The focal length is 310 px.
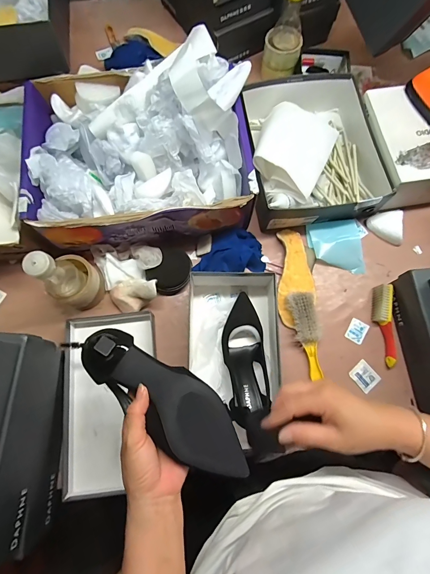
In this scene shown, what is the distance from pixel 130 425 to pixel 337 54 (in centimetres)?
89.8

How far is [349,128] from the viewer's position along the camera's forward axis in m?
0.716

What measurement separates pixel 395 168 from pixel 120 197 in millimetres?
521

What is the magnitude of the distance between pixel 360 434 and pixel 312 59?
32.71 inches

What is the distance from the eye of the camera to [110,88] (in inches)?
24.74

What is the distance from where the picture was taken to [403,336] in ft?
1.989

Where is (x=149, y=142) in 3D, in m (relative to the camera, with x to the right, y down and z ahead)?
(-0.121, -0.266, 0.575)

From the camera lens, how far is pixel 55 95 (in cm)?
61.1

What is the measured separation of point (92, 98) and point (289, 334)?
61.4cm

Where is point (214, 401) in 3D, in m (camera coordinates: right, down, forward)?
(-0.001, 0.129, 0.352)

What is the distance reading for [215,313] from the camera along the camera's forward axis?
60.2 cm

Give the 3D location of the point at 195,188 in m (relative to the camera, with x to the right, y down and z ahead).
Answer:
(-0.036, -0.183, 0.578)

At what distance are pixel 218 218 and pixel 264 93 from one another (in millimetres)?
346

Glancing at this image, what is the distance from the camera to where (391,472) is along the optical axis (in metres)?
0.385

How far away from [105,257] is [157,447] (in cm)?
40.1

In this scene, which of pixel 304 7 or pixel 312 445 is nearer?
pixel 312 445

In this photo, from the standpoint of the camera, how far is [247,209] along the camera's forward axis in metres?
0.577

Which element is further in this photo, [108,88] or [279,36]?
[279,36]

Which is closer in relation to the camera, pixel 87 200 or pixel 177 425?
pixel 177 425

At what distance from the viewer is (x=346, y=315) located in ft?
2.068

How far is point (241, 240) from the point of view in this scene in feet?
2.093

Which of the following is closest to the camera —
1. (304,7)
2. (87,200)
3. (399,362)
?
(87,200)

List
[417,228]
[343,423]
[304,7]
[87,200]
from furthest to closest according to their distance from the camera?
[304,7], [417,228], [87,200], [343,423]
